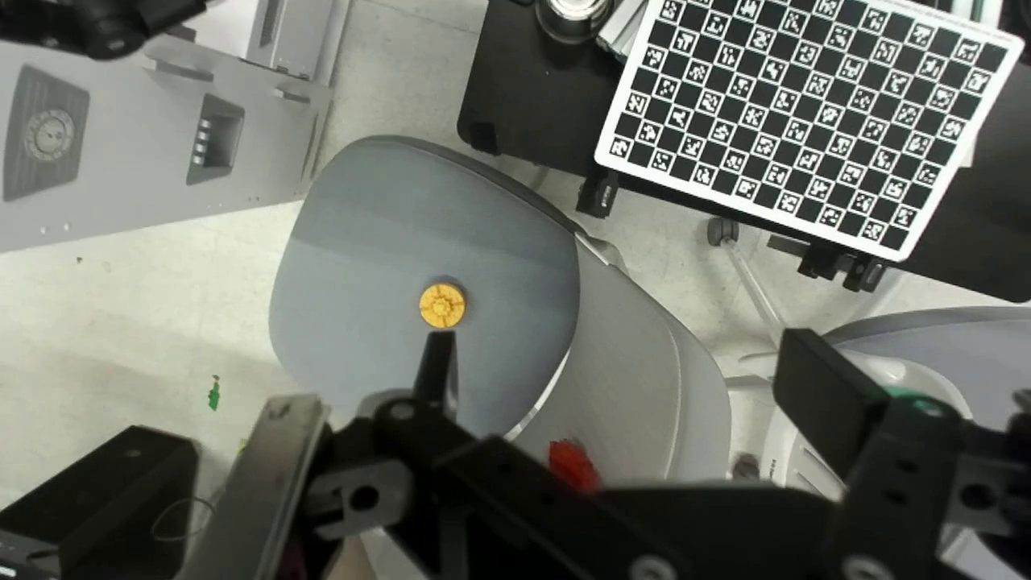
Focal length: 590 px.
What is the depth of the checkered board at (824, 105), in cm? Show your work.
Real size ≈ 31.9 cm
Edges: (635, 43), (964, 152)
Size in the image = √((964 - 635)² + (152 - 43)²) = 347 px
Depth = focal length × real size / size in the image = 590 × 31.9 / 347 = 54.2 cm
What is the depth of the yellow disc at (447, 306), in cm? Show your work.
Real size ≈ 7.4 cm
Edges: (419, 306), (465, 306)
Size in the image = 465 - 419 = 46 px
Depth = focal length × real size / size in the image = 590 × 7.4 / 46 = 94.9 cm
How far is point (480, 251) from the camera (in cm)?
95.8
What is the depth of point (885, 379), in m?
0.72
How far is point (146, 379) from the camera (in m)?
1.55
